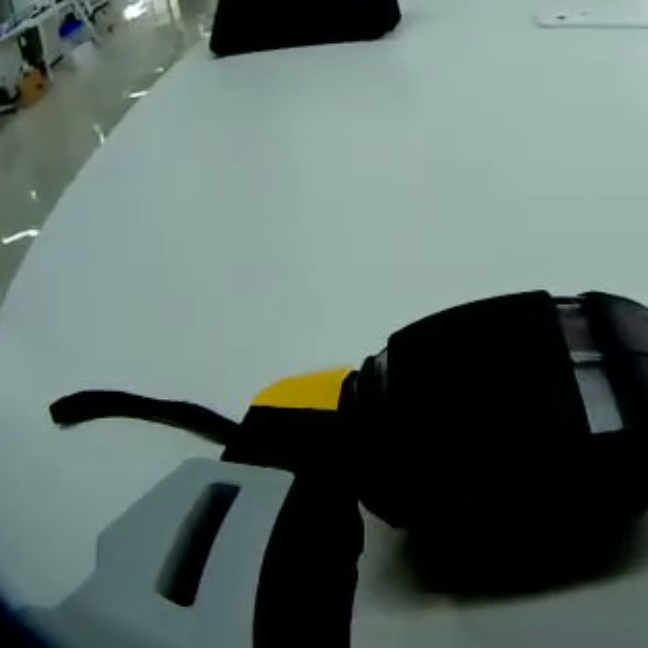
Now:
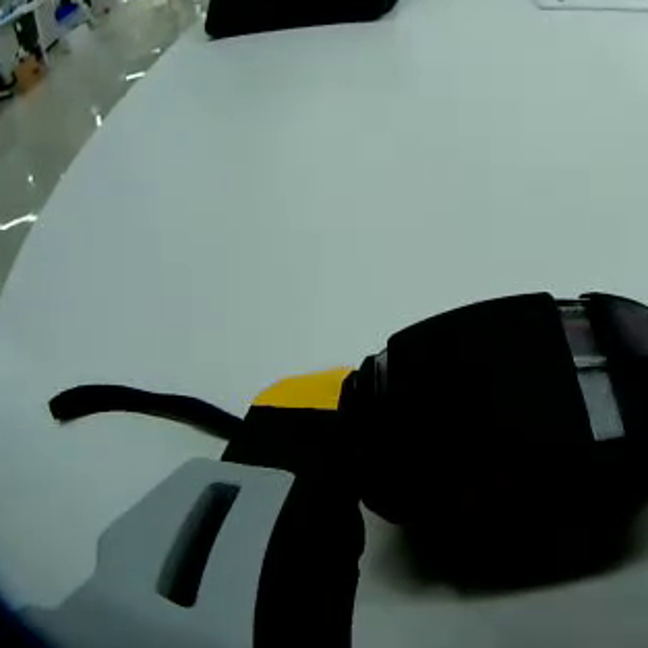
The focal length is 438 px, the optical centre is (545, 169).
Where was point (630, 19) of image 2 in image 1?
[631, 36]
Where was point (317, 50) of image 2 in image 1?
[321, 68]
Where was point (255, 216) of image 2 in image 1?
[259, 229]
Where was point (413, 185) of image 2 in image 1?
[416, 199]
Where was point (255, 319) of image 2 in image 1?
[257, 330]
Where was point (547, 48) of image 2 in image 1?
[549, 65]
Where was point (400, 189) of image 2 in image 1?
[403, 203]
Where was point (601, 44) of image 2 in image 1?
[602, 61]
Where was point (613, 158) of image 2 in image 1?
[616, 172]
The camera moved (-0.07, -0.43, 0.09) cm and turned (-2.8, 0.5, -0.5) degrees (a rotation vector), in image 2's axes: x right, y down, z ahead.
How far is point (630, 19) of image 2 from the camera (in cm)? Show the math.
Same point in image 1: (631, 36)
Lens distortion: too large to triangulate
Estimated depth ≈ 46.4 cm
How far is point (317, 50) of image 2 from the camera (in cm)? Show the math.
Same point in image 1: (321, 68)
Lens distortion: too large to triangulate
Estimated depth ≈ 36.3 cm
